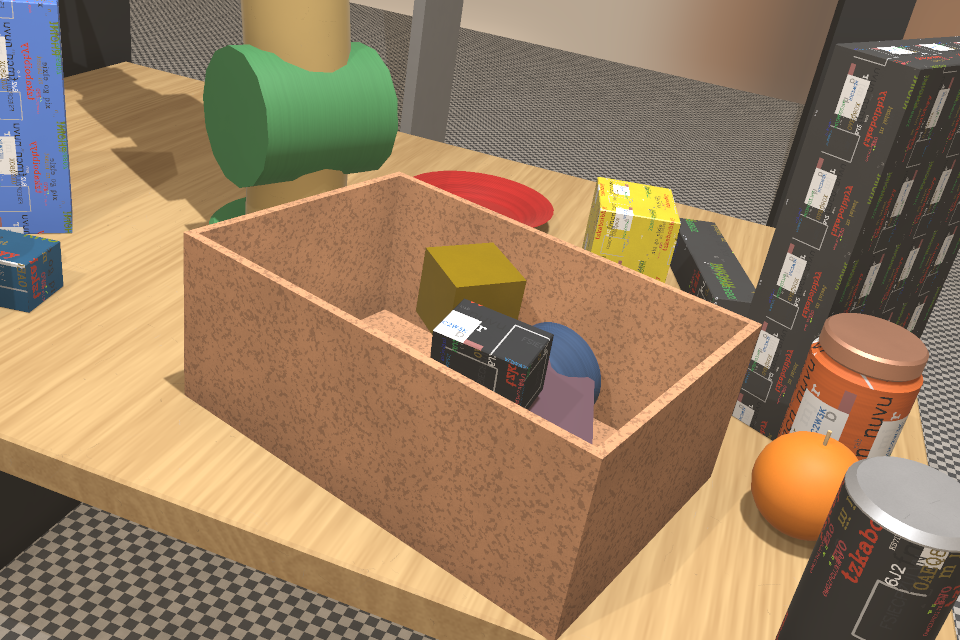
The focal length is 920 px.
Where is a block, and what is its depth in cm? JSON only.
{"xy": [467, 281], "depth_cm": 57.6}
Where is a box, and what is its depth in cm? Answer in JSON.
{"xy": [861, 211], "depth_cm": 58.9}
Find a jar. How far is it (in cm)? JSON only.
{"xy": [858, 384], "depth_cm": 57.7}
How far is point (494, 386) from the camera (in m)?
0.529
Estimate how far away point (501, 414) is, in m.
0.450
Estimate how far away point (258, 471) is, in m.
0.562
